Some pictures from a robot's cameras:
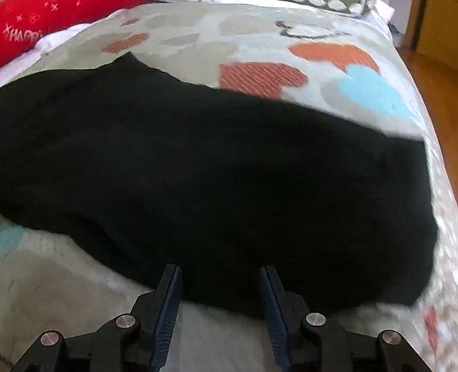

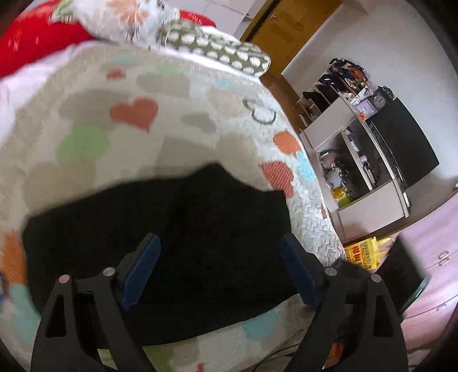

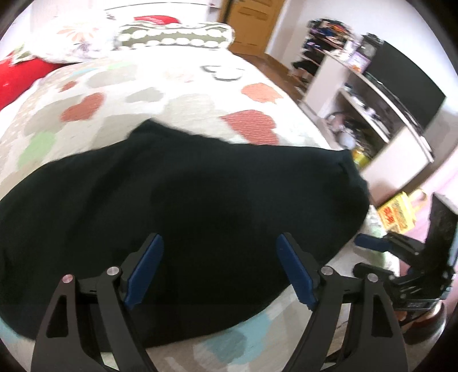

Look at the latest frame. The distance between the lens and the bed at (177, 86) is 0.29 m.
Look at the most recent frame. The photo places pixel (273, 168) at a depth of 0.20 m.
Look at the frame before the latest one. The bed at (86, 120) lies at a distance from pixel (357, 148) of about 1.74 m.
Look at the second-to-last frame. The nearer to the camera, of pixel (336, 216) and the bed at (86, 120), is the bed at (86, 120).
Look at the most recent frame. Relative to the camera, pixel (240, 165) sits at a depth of 0.19 m.
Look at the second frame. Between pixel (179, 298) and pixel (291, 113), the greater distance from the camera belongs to pixel (291, 113).
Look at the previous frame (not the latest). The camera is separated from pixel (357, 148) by 1.18 m.
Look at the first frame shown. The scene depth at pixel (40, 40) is 0.61 m.
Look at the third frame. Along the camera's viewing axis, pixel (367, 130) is 1.08 m out.
